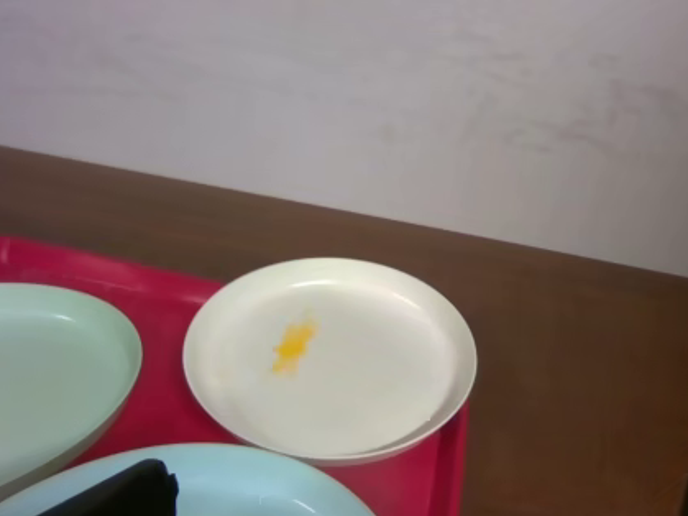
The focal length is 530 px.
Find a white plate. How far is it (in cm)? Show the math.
Location: (329, 355)
Edge pixels: (195, 318), (466, 399)
Apparent span = √((466 − 195)² + (399 − 318)²) = 283 px
Real span ≈ 18.4 cm
Distance = focal length × real span ÷ apparent span = 530 × 18.4 ÷ 283 = 34.5 cm
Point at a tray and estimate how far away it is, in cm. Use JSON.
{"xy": [406, 485], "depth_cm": 29.4}
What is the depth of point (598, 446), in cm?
35.2
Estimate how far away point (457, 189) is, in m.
0.602
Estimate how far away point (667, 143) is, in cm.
55.6
